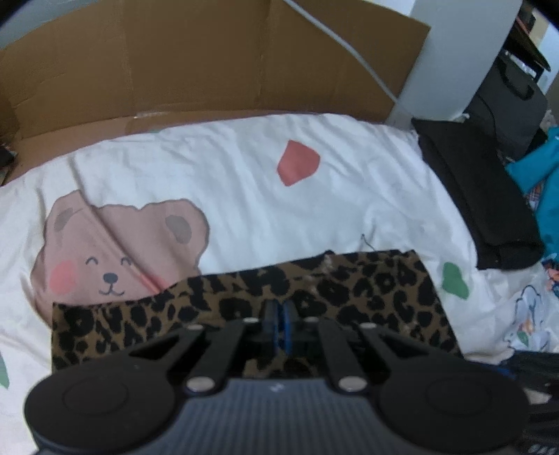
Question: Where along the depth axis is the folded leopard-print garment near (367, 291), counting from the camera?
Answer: approximately 20.0 cm

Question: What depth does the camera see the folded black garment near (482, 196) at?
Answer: approximately 30.2 cm

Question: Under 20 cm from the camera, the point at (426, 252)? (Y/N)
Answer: N

